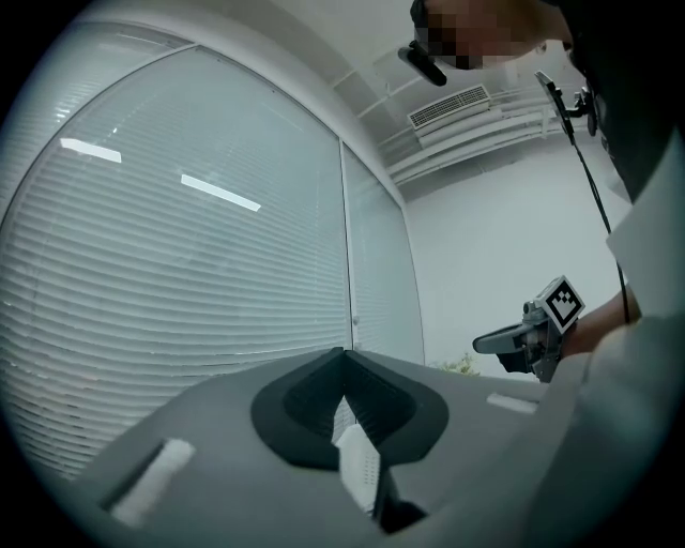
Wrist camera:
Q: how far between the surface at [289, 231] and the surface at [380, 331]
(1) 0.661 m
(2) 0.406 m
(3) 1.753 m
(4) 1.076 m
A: 1
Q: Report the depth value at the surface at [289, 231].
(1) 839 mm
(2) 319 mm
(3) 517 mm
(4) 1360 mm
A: 3
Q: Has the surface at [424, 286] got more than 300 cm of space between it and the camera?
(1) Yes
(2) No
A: 2
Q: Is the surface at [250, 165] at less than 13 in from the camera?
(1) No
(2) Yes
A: 1
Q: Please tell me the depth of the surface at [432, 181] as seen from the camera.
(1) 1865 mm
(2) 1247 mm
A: 1
